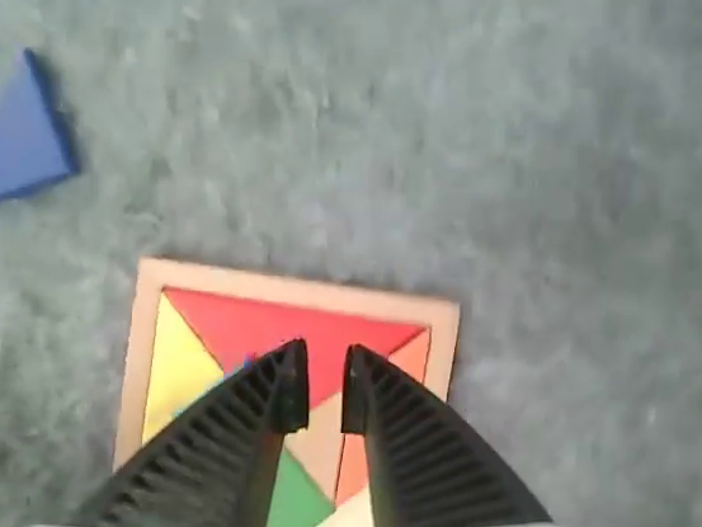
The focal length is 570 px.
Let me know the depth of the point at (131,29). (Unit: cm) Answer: The camera is 23.1 cm from the point at (131,29).
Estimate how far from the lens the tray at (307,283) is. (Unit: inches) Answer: I'd estimate 8.9 in.
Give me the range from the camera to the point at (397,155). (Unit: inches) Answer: About 9.0 in from the camera.
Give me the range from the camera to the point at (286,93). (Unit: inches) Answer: Looks like 9.0 in.
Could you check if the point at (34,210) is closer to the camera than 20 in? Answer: Yes.
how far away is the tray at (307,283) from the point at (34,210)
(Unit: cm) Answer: Somewhere around 11.7 cm.
